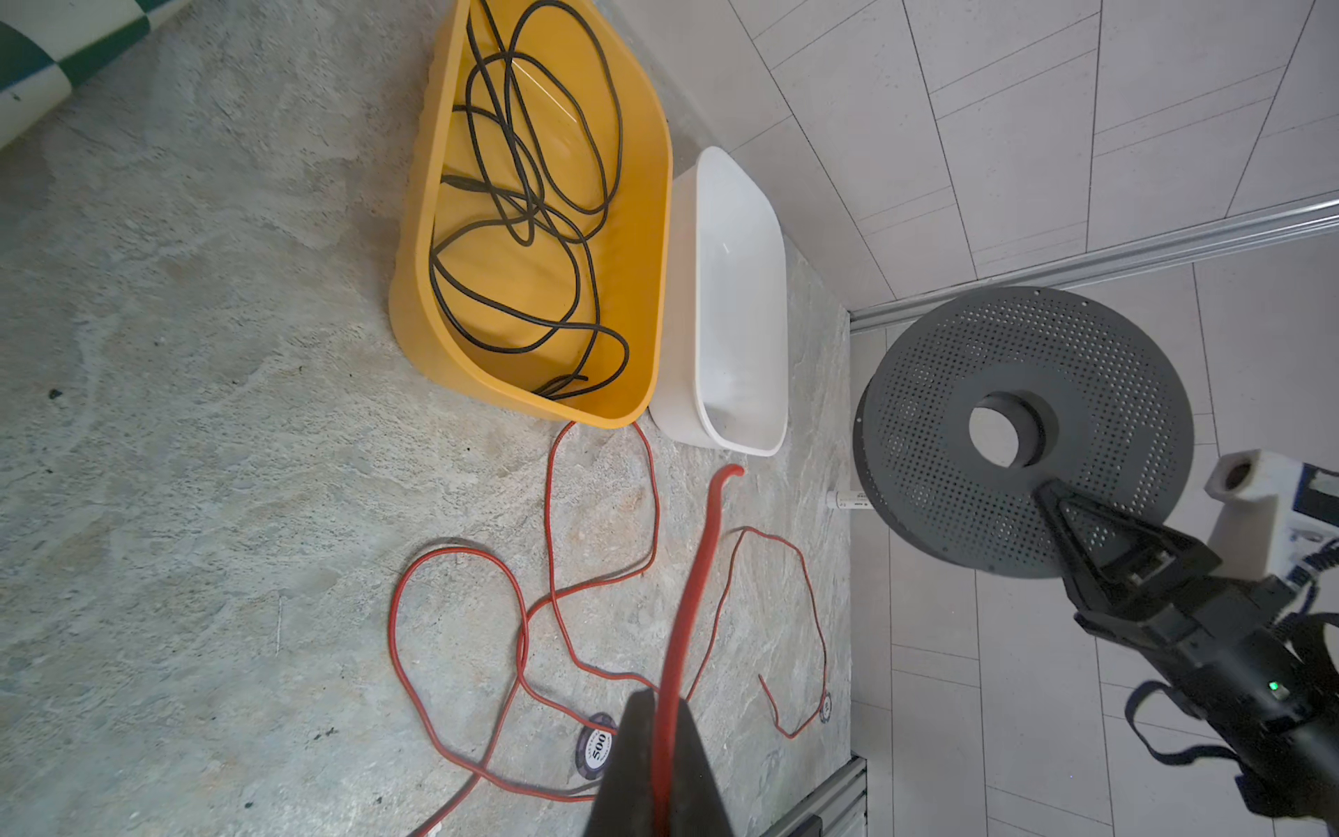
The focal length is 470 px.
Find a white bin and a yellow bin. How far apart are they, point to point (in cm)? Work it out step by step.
White bin: at (722, 388), depth ≈ 51.0 cm
Yellow bin: at (509, 271), depth ≈ 30.5 cm
Gap across the image ≈ 17.9 cm
Depth gap = 51.0 - 30.5 = 20.5 cm
Total distance = √(gap across the image² + depth gap²) = √(17.9² + 20.5²) = 27.2 cm
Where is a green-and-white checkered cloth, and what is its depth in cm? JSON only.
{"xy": [91, 33], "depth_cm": 15.7}
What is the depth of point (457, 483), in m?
0.27
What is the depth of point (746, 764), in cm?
49.9
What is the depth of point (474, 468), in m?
0.28
